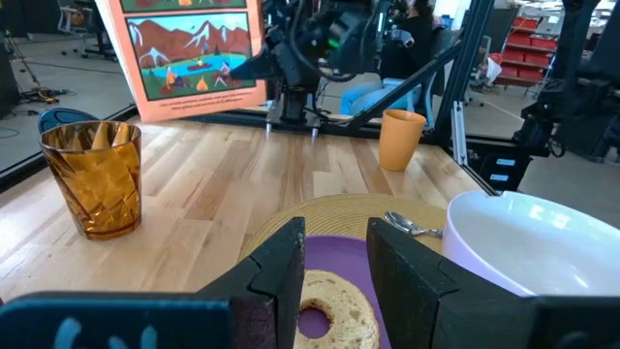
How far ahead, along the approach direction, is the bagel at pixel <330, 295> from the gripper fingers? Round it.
Approx. 5 in.
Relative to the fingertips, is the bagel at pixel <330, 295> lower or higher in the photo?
Lower.
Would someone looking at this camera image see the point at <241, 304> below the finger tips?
Yes.
